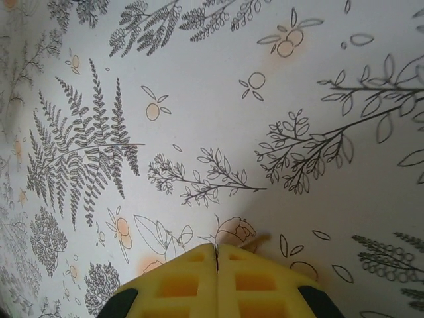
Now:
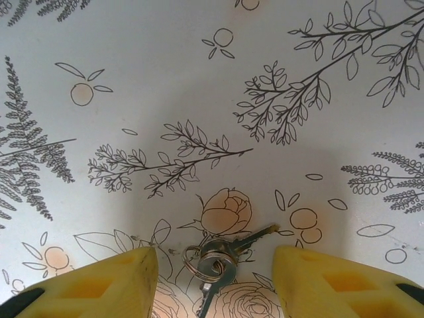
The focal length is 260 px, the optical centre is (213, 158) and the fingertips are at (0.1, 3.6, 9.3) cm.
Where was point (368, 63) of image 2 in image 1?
[406, 128]
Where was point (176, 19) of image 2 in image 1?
[221, 61]
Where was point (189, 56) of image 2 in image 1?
[226, 94]
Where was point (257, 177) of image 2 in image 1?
[266, 217]
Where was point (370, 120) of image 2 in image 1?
[397, 193]
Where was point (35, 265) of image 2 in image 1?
[111, 226]
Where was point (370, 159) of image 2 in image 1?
[390, 239]
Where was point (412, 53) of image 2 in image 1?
out of view
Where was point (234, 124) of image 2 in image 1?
[253, 162]
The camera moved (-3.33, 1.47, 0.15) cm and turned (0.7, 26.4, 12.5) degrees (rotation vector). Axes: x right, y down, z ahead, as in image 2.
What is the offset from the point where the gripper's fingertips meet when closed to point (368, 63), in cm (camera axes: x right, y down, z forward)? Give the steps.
Match in image 1: (406, 128)
Lens distortion: small
Corrected for the turn = (406, 128) rotated by (-0.7, -26.4, -12.5) degrees = (252, 114)
Disparity in x = 252 - 368 = -116 px
Pixels from centre = 252 - 213 = 39 px
Depth = (focal length × move right - pixels from centre × move ahead) / disparity = (260 × (-3.33) - 39 × 0.15) / (-116) = (-865.8 - 5.85) / (-116) = -871.65 / (-116) = 7.5 cm
Right of the camera = (x - centre x) × depth / focal length = (368 - 213) × 7.5 / 260 = 4.5 cm
Down from the camera = (y - centre y) × depth / focal length = (63 - 158) × 7.5 / 260 = -2.7 cm
From the fingertips = (right, down, depth) - fingertips = (4.5, -2.7, 7.5) - (0.1, 3.6, 9.3) = (4.4, -6.3, -1.8) cm
Between the fingers? no
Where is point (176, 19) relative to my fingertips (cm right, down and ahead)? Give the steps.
Match in image 1: (221, 61)
Lens distortion: small
Corrected for the turn = (221, 61) rotated by (-0.7, -26.4, -12.5) degrees = (70, 68)
Disparity in x = 70 - 176 = -106 px
Pixels from centre = 70 - 213 = -143 px
Depth = (focal length × move right - pixels from centre × move ahead) / disparity = (260 × (-3.33) - (-143) × 0.15) / (-106) = (-865.8 - (-21.45)) / (-106) = -844.35 / (-106) = 8.0 cm
Right of the camera = (x - centre x) × depth / focal length = (176 - 213) × 8.0 / 260 = -1.1 cm
Down from the camera = (y - centre y) × depth / focal length = (19 - 158) × 8.0 / 260 = -4.3 cm
From the fingertips = (right, down, depth) - fingertips = (-1.1, -4.3, 8.0) - (0.1, 3.6, 9.3) = (-1.2, -7.9, -1.3) cm
Between the fingers? no
